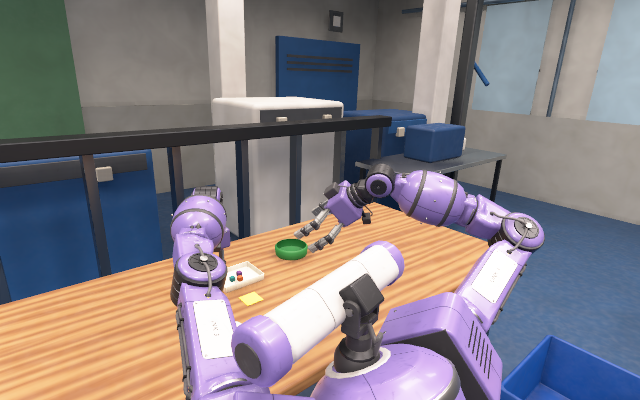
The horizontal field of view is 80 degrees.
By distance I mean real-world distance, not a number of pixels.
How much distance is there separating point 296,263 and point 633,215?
5.072 meters

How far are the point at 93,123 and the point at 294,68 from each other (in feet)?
9.920

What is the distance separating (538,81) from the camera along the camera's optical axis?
5.384 metres

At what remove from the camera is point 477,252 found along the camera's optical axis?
1.895 m

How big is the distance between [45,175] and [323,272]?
2090 mm

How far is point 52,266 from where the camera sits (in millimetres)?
2706

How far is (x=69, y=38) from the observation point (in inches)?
166.30

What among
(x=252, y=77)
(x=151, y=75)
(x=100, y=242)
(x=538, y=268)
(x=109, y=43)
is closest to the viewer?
(x=100, y=242)

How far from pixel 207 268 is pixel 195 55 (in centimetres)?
524.8

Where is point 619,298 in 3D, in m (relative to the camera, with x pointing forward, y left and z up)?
(3.123, -2.451, -0.806)

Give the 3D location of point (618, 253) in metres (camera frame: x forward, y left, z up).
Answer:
(3.950, -3.090, -0.554)

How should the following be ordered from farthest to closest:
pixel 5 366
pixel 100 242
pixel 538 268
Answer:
pixel 538 268 → pixel 100 242 → pixel 5 366

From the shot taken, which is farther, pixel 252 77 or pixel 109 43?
pixel 252 77

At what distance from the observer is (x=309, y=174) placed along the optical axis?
12.755ft

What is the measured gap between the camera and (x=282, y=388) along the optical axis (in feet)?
3.416

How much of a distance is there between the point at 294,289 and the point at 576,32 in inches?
215.13

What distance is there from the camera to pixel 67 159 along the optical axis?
8.527 feet

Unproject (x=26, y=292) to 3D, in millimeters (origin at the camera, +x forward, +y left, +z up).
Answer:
(2644, 2034, -641)

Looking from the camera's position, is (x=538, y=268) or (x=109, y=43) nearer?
(x=538, y=268)

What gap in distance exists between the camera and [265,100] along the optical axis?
3.747 meters

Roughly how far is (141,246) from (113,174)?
631 mm

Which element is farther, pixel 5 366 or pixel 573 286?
pixel 573 286

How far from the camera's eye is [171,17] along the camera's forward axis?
4.940 meters
